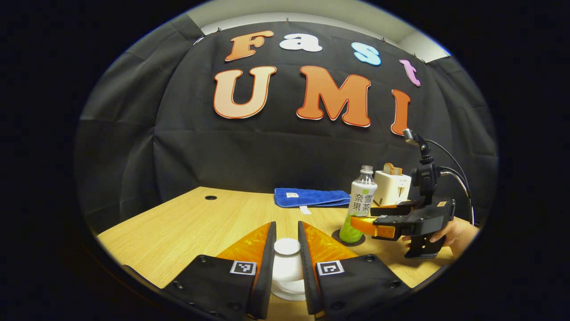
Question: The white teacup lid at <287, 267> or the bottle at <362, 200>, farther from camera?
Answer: The bottle is further.

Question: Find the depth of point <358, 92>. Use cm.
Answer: Estimated at 54.8 cm.

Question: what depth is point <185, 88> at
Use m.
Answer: 0.520 m, roughly.

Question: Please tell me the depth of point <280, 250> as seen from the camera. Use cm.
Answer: It's roughly 9.4 cm from the lens.

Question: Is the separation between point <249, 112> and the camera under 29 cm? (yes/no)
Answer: no

